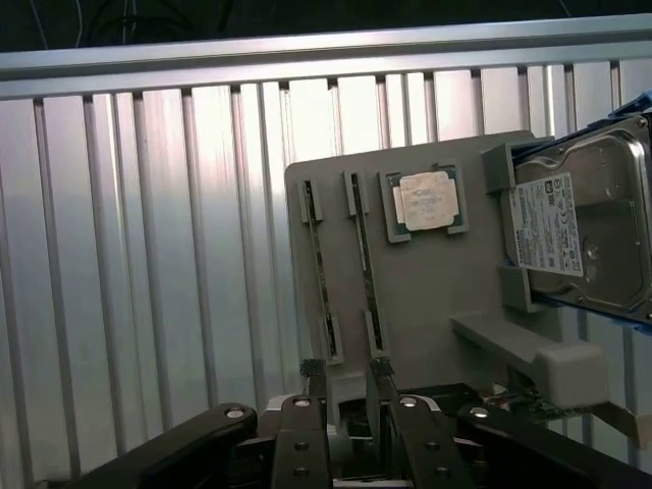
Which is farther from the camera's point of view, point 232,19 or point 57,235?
point 232,19

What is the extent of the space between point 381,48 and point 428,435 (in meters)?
0.319

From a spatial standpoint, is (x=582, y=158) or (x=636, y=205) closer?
(x=636, y=205)

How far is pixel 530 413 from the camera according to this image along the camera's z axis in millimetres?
264

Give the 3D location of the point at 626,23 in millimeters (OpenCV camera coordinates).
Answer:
(253, -190, 334)

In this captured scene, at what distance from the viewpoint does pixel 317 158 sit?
33.0 centimetres

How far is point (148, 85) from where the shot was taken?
325mm

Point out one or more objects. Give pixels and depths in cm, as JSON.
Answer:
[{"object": "square silver processor", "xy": [424, 199], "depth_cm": 31.3}, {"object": "hard drive", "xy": [581, 234], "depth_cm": 22.9}]

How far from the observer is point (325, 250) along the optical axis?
0.324m

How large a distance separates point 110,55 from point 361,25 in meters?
1.007

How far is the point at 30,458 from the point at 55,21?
1302mm

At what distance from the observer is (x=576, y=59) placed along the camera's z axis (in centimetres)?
33.5

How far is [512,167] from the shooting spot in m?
0.291

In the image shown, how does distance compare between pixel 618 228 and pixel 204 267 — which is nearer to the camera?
pixel 618 228

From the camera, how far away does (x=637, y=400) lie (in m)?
0.345

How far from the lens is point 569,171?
0.231 meters

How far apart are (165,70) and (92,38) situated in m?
1.100

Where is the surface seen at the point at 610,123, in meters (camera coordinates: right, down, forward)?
(0.144, -0.064, 0.200)
